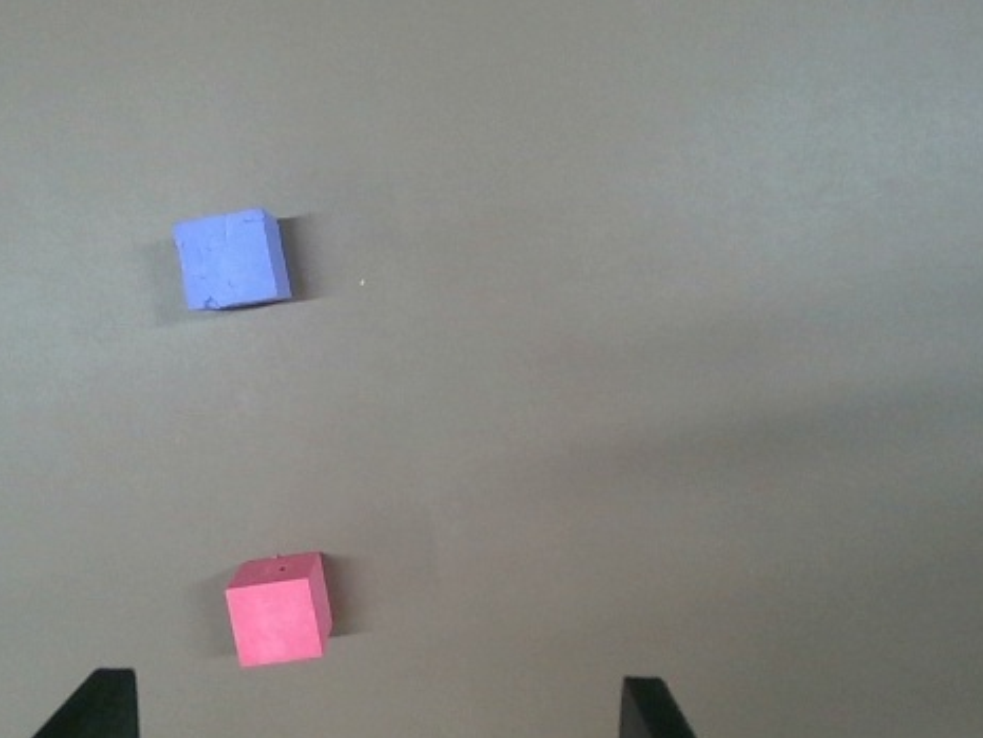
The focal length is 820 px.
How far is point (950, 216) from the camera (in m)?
0.600
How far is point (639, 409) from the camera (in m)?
0.617
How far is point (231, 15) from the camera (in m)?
0.578
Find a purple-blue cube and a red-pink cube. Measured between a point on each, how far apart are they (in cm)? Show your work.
Purple-blue cube: pixel (235, 267), depth ~ 54.5 cm
Red-pink cube: pixel (277, 595), depth ~ 57.5 cm
Offset in the image plane ~ 22.6 cm
Depth offset = 57.5 - 54.5 = 3.0 cm
Total distance = sqrt(offset in the image plane**2 + depth offset**2) = sqrt(22.6**2 + 3.0**2) = 22.8 cm
